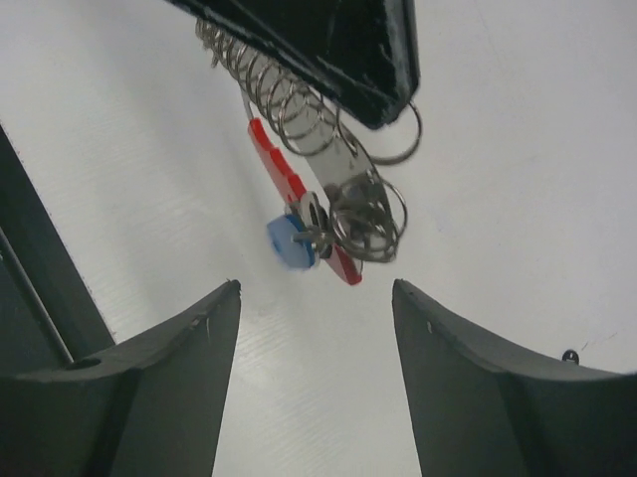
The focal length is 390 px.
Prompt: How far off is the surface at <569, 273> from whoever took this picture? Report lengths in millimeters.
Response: Approx. 425 mm.

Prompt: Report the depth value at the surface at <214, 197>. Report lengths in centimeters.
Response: Approx. 32.0 cm.

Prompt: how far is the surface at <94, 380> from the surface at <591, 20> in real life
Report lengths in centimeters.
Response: Approx. 58.8 cm.

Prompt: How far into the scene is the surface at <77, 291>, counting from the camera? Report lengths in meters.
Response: Approx. 0.291 m.

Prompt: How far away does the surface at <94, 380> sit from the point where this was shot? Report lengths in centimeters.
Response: Approx. 5.6 cm.

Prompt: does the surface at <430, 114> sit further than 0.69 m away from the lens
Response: No.

